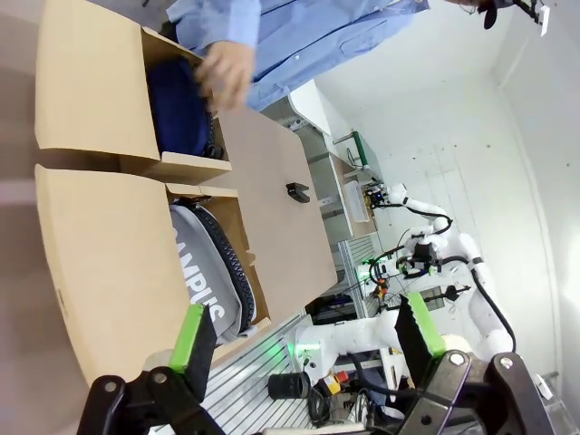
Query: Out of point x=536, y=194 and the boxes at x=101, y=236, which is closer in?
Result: boxes at x=101, y=236
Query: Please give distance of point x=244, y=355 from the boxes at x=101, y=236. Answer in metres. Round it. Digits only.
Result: 0.64
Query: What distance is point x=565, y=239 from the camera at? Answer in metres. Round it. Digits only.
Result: 2.37
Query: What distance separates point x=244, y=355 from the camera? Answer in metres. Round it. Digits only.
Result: 0.82
